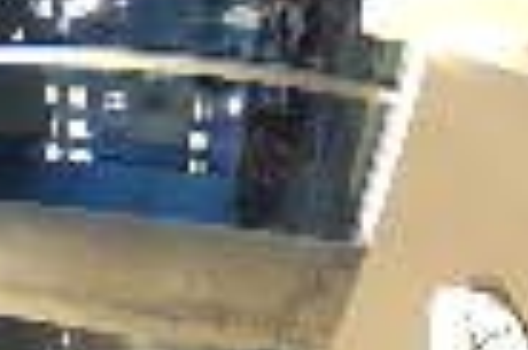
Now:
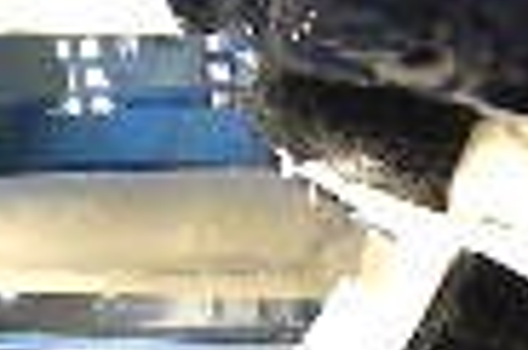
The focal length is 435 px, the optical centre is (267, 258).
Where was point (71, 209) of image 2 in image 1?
[63, 240]
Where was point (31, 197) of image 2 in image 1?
[26, 223]
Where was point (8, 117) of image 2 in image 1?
[4, 147]
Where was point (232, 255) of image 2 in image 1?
[211, 303]
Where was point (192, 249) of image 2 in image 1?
[174, 293]
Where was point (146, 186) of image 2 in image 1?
[137, 229]
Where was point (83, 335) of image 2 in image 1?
out of view
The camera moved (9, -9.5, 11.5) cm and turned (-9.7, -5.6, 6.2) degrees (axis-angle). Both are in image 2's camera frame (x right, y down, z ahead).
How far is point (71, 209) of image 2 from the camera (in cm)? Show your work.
Match in image 1: (63, 240)
Lens distortion: too large to triangulate
Depth by eye ≈ 175.7 cm
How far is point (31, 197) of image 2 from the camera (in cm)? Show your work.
Match in image 1: (26, 223)
Lens distortion: too large to triangulate
Depth by eye ≈ 177.3 cm
